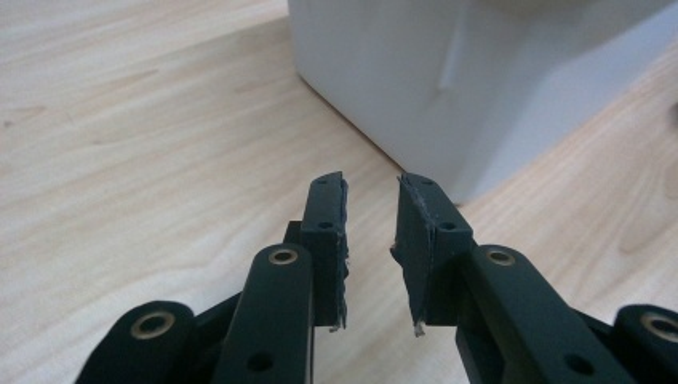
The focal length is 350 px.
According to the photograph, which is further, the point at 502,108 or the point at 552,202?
the point at 552,202

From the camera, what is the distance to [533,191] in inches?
7.72

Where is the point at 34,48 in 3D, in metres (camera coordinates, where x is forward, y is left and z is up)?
(0.257, 0.227, 0.107)

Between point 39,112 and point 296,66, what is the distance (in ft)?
0.54

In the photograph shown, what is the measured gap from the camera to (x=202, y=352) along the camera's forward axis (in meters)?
0.06

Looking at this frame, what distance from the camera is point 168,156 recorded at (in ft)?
0.66

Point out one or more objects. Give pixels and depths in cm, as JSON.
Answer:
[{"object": "box", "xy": [480, 79], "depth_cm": 12.7}]

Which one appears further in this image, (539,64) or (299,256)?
(539,64)

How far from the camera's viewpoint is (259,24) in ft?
0.96

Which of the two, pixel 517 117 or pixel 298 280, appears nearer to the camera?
pixel 298 280

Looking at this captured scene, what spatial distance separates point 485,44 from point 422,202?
0.07m

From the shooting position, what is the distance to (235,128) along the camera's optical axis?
0.22m

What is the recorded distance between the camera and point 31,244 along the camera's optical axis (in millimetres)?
163

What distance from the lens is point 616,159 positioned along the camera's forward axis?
216 millimetres

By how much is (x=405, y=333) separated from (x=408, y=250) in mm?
68

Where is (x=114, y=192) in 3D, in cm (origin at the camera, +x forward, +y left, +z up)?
(18.3, 11.9, 0.0)

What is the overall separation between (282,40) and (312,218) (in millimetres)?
237

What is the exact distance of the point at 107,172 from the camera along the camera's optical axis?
0.19m
